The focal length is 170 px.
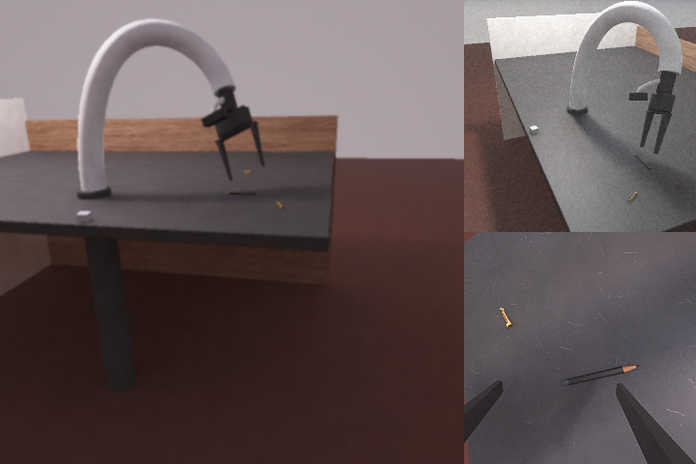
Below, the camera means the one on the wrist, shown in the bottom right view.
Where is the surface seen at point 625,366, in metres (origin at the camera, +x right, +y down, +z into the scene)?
(0.047, 0.019, 0.174)

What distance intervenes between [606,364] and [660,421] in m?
0.075

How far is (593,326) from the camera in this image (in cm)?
19.7

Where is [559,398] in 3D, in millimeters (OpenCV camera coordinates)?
(-25, 63, 205)

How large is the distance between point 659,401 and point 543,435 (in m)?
0.143

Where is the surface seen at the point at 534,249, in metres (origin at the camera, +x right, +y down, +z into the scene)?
(-0.068, -0.145, 0.242)

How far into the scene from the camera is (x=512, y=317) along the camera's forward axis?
0.809 ft

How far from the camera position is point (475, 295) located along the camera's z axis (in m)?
0.284

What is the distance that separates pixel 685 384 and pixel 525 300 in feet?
0.726

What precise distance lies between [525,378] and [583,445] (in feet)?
0.367

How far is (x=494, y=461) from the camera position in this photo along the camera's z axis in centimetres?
23.5

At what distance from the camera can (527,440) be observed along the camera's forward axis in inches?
8.56

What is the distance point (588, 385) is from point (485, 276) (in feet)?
0.833

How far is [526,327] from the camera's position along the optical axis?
23.5 centimetres

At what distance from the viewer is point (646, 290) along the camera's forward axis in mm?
179

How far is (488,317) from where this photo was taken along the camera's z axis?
267 millimetres

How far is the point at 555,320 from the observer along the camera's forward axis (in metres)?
0.218

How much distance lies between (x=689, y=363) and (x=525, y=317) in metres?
0.205

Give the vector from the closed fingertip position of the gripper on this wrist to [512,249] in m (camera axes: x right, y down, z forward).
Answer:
(-0.091, -0.192, 0.117)
